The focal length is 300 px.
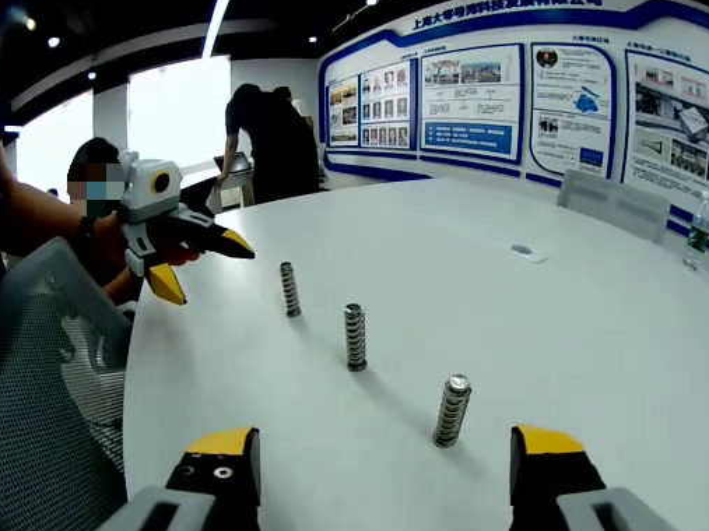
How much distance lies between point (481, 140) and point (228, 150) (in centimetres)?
195.6

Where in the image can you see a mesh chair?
[31,408]

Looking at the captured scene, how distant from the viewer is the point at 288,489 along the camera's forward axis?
13.6 centimetres

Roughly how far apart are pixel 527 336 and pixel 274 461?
0.252 m

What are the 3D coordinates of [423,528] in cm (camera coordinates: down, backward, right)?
(14.0, -10.8, 3.3)

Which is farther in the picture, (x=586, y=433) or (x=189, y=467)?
(x=586, y=433)

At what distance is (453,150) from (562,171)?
107.4cm

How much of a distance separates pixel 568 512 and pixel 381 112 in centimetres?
371.5

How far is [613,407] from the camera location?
15.0 centimetres

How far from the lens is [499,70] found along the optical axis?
5.788 feet

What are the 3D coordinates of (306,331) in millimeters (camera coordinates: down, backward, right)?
(64, -282, -47)

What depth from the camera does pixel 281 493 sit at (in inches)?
5.22

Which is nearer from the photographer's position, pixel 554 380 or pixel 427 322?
pixel 554 380

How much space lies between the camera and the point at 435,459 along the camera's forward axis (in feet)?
0.492

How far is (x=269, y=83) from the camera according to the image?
390.0 cm

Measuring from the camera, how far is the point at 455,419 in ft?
0.475

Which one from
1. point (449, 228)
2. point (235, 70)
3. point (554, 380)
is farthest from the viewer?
point (235, 70)

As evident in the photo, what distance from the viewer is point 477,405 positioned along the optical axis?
18.5cm
